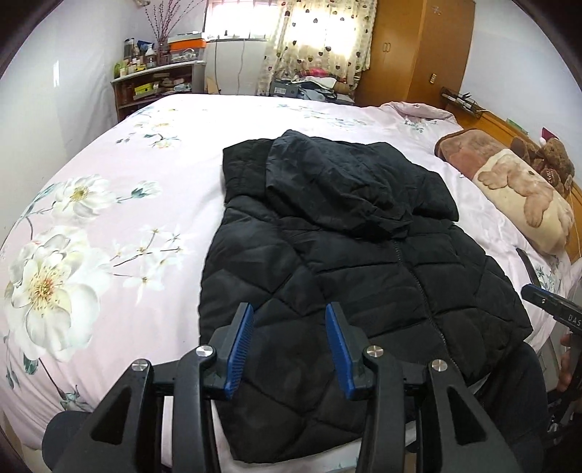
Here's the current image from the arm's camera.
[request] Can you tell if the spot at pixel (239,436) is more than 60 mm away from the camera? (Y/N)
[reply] Y
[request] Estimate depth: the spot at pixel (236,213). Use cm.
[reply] around 29.2 cm
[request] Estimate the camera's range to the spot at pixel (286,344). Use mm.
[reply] around 181 mm
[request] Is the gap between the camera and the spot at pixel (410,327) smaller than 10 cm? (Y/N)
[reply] N
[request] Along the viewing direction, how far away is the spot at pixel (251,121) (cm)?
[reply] around 66.1 cm
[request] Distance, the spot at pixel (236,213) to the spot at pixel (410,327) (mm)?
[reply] around 257 mm
